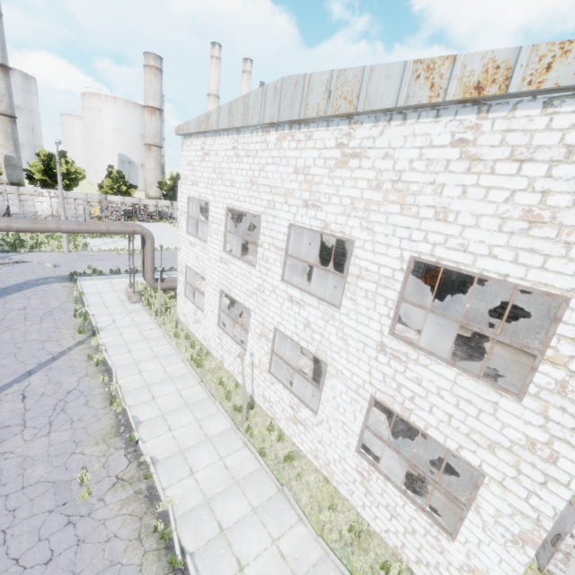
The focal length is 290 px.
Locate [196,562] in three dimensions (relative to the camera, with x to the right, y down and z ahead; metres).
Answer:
(-2.24, 6.77, 7.07)

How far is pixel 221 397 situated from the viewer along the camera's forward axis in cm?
1262

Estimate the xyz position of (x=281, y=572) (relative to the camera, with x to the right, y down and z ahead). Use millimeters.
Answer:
(-145, 7069, 7125)

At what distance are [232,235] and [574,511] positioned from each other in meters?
19.1

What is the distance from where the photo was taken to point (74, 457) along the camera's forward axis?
912cm

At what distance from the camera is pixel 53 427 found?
10.1 meters

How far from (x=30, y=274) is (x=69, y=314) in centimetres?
874

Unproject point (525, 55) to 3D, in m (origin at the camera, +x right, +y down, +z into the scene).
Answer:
(3.88, -3.79, 4.70)

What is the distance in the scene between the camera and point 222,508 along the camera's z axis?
8.32 metres

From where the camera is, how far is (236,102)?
11.1 m

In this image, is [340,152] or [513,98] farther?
[340,152]

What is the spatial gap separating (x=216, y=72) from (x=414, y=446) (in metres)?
66.9

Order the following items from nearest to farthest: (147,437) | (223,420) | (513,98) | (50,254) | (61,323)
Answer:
1. (513,98)
2. (147,437)
3. (223,420)
4. (61,323)
5. (50,254)

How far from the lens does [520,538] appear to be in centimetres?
565

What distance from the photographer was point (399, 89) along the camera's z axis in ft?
20.7

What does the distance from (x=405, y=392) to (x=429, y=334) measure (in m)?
4.15

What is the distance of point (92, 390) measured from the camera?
11.9m

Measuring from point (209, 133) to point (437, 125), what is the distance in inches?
427

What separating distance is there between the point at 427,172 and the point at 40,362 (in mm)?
16902

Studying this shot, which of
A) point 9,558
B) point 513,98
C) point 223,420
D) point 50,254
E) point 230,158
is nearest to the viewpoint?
point 513,98

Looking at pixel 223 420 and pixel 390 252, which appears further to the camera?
pixel 223 420

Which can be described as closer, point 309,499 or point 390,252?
point 390,252

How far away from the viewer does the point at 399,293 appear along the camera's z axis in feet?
23.4
